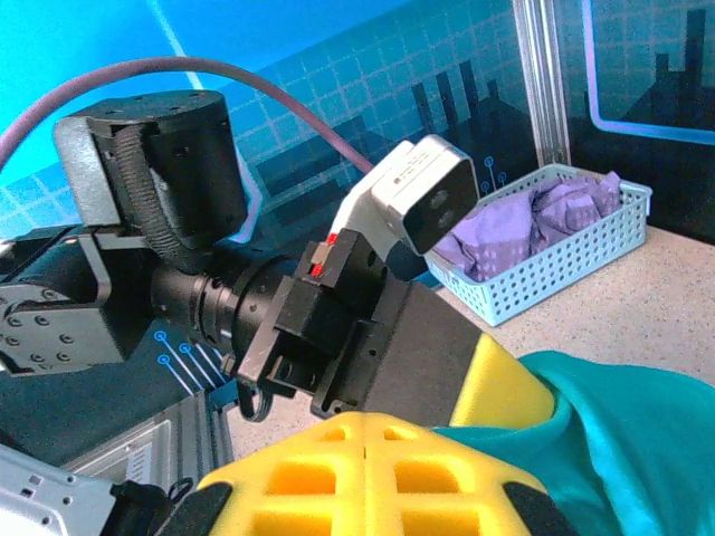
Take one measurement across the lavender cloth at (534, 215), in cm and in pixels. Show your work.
Actual size: about 27.4 cm
Opposite edges: (450, 261), (614, 173)
Size in the image = sqrt((614 - 450)^2 + (261 - 173)^2) = 186 px
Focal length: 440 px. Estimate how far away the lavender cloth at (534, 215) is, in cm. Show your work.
Depth = focal length * actual size / size in the image = 440 * 27.4 / 186 = 64.8 cm
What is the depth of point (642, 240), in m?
0.629
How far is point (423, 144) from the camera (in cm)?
19.5
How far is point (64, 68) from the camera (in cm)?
49.3
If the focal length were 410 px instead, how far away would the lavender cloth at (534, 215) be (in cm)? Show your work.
Depth = focal length * actual size / size in the image = 410 * 27.4 / 186 = 60.4 cm
